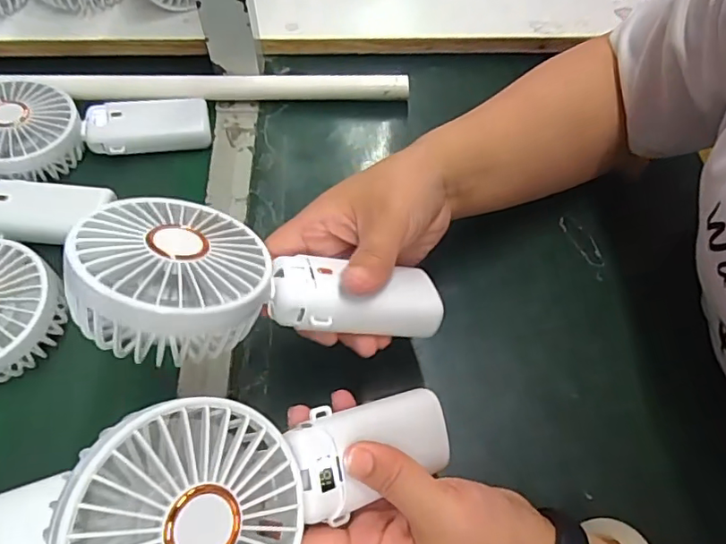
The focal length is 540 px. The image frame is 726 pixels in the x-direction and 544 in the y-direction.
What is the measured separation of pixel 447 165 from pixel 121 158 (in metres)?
0.28

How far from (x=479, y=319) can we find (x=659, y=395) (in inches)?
4.88

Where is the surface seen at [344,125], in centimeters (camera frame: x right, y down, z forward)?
(-1.6, -12.6, 46.6)

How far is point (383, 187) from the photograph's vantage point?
0.30m

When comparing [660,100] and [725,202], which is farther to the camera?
[660,100]

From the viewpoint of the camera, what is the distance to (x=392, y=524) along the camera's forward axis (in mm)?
245

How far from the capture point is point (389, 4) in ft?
1.74

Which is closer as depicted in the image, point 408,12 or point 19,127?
point 19,127

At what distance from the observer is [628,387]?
346 mm

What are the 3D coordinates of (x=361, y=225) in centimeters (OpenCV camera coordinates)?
(-0.1, -2.5, 29.2)

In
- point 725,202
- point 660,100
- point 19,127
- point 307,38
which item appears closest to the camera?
point 725,202

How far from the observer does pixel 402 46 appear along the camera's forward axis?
0.50 m

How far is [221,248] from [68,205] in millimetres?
204

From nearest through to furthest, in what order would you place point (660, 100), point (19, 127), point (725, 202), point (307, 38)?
1. point (725, 202)
2. point (660, 100)
3. point (19, 127)
4. point (307, 38)

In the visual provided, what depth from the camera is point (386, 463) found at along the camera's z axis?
0.787ft

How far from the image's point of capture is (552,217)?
1.386ft

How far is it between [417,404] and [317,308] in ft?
0.25

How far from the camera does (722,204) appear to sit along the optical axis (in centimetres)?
25.2

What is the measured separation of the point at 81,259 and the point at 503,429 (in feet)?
0.82

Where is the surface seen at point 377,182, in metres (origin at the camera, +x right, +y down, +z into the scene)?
(0.008, -0.050, 0.305)

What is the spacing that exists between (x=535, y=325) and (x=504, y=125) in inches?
5.40

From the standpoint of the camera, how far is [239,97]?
46.9cm

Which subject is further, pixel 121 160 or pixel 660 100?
pixel 121 160
